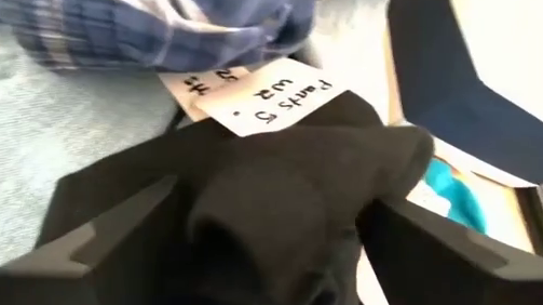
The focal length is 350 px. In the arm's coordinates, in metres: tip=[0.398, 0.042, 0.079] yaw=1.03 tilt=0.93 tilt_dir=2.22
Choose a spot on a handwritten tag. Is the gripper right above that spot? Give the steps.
Handwritten tag: pixel (266, 97)
Going straight down, the gripper lands at: (267, 204)
Gap right in the image ≈ -0.001 m
Gap up in the image ≈ 0.037 m
Image right, in the arm's axes = (cos(yaw), sin(yaw)) = (cos(1.03), sin(1.03)) = (0.515, 0.857)
Image up, in the arm's axes = (-sin(yaw), cos(yaw)) = (-0.857, 0.515)
Move = gap right × image right + gap up × image up = -0.001 × (0.515, 0.857) + 0.037 × (-0.857, 0.515) = (-0.032, 0.018) m
Goal = tip + move = (0.398, 0.042) + (-0.032, 0.018) = (0.366, 0.060) m
Length of the move = √((-0.032)² + 0.018²) = 0.037 m
Lined up (within 0.02 m)? 0.037 ≥ 0.02, so no
